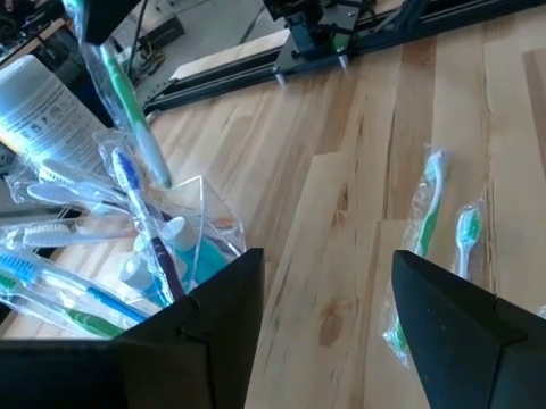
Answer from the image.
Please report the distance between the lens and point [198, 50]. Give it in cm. 364.3 cm
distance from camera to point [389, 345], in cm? 25.2 cm
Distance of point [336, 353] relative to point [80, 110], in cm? 45.5 cm
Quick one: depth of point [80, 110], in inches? 20.0 in
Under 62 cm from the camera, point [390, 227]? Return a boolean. True
